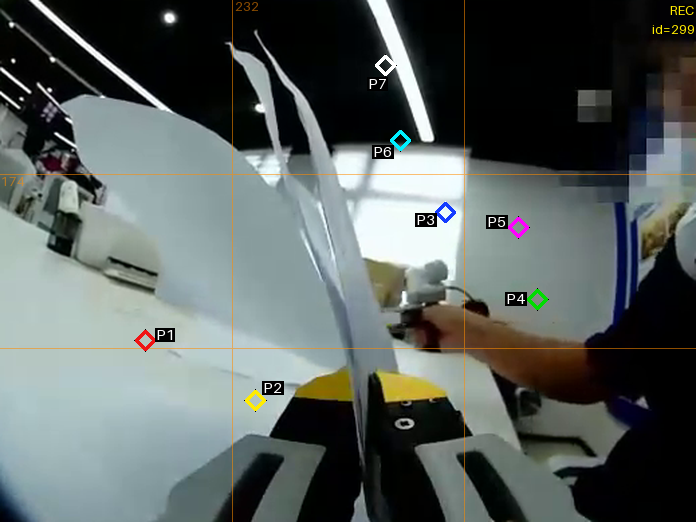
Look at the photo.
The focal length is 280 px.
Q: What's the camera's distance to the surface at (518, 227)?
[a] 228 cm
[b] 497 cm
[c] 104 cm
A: a
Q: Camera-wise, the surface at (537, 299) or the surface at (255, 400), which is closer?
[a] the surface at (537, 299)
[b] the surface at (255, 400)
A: b
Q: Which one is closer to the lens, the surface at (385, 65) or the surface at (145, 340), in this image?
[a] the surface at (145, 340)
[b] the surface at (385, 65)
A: a
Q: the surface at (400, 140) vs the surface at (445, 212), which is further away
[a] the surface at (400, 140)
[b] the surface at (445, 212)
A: a
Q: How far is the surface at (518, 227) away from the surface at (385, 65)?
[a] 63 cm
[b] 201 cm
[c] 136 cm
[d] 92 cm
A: b
